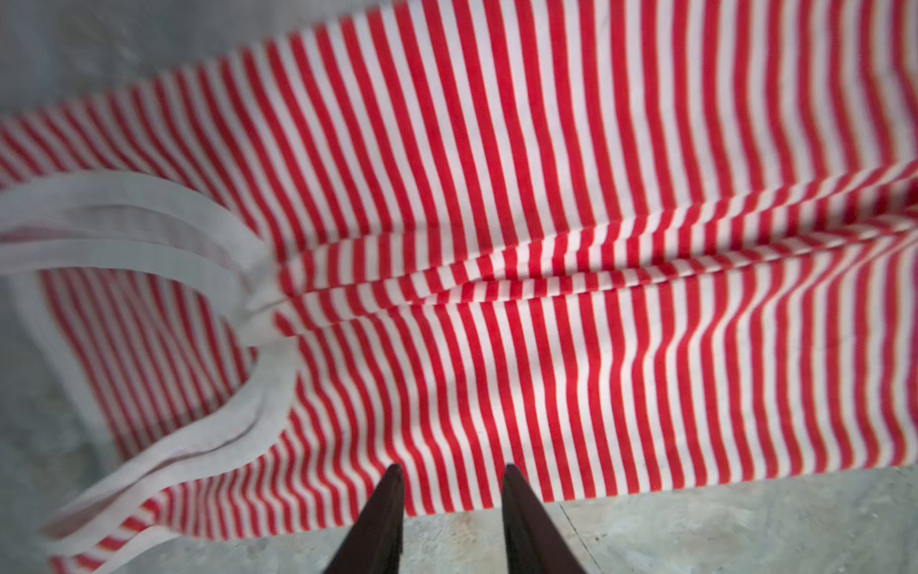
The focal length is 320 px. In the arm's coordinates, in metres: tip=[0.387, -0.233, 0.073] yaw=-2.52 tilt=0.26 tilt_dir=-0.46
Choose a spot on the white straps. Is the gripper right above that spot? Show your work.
White straps: at (148, 255)
Spot straight below the gripper: (469, 371)
Gap right in the picture ≈ -0.151 m
Gap up in the picture ≈ 0.052 m
Picture right, in the arm's axes = (cos(yaw), sin(yaw)) = (cos(-2.52), sin(-2.52)) = (-0.813, -0.582)
Picture up, in the arm's axes = (-sin(yaw), cos(yaw)) = (0.582, -0.813)
Move = gap right * picture right + gap up * picture up = -0.151 * (-0.813, -0.582) + 0.052 * (0.582, -0.813) = (0.153, 0.046) m
Target = tip + move = (0.387, -0.233) + (0.153, 0.046) = (0.540, -0.187) m
Distance to move = sqrt(0.153^2 + 0.046^2) = 0.160 m
Lined up (within 0.02 m)? 0.160 >= 0.02, so no
